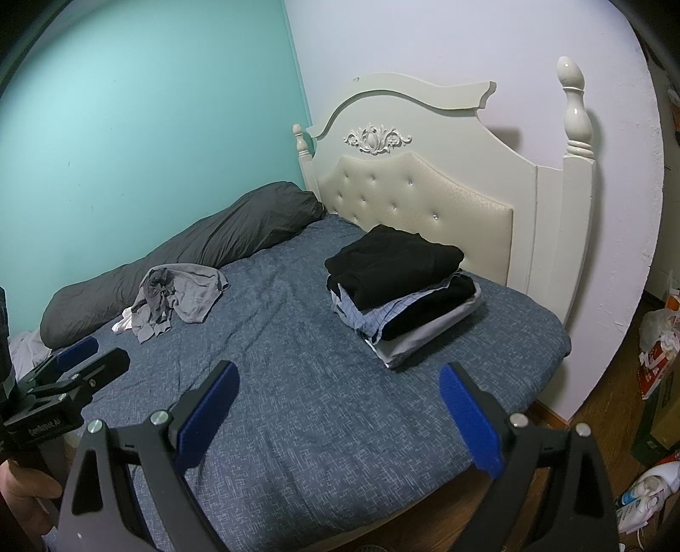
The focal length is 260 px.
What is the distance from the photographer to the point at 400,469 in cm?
32.2

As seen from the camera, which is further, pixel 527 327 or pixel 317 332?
pixel 317 332

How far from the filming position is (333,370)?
0.548 metres

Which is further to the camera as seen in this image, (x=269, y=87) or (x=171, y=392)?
(x=269, y=87)

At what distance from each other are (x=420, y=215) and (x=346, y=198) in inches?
18.96

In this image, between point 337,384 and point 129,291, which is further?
point 129,291

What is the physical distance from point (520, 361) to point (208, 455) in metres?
0.647

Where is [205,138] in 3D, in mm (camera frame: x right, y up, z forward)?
(-733, 852, 1135)

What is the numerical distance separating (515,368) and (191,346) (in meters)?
0.870

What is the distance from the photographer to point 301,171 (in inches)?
58.40

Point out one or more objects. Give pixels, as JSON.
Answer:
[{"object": "carton", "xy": [657, 374]}, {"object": "white bottle", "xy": [647, 499]}]

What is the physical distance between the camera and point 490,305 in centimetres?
53.7

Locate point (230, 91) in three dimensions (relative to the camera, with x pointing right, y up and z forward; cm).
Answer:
(-61.2, 113.8, 106.9)

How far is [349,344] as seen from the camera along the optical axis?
601mm

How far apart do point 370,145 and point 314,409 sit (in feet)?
2.846

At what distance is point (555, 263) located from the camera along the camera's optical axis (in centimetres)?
43.5

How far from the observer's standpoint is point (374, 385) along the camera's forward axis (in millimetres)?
479

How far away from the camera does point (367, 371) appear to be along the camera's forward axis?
51.8 centimetres
